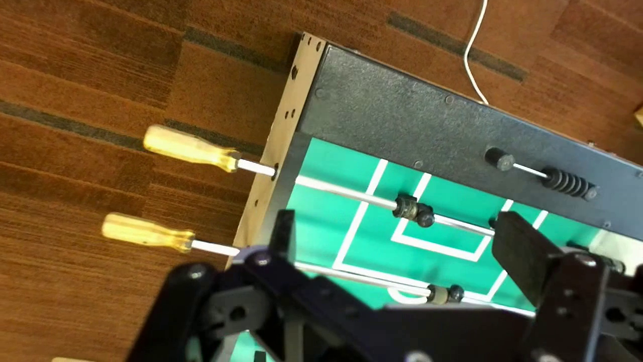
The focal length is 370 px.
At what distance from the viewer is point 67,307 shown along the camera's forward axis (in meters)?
1.637

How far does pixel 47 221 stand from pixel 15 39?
0.673 meters

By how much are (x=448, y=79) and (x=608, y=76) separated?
0.715m

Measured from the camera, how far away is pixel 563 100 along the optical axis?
1572 millimetres

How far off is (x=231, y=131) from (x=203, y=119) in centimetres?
10.8

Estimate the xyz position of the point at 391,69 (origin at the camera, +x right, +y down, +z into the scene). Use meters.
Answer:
(0.086, -0.144, 0.471)

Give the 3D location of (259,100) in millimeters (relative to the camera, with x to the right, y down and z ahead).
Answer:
(-235, -299, 1349)

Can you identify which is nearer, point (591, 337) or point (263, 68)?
point (591, 337)

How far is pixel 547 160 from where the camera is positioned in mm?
560

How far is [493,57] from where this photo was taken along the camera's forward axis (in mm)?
1442

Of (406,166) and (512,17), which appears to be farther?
(512,17)

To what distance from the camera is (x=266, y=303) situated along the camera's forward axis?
0.112m

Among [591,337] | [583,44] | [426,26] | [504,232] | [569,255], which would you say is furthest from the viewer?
[583,44]

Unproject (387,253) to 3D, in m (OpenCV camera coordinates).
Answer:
(0.126, 0.141, 0.736)

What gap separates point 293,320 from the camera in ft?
0.308

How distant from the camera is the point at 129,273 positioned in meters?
1.606

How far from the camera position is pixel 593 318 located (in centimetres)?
8.4

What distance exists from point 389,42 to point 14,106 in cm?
131.9

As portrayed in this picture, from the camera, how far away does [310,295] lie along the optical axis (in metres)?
0.091

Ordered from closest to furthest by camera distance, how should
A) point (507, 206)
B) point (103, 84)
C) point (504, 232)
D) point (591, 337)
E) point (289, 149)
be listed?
point (591, 337) < point (504, 232) < point (289, 149) < point (507, 206) < point (103, 84)

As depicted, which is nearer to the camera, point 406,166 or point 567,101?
point 406,166

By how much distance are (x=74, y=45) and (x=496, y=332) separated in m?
1.489

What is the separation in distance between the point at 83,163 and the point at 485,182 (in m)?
1.398
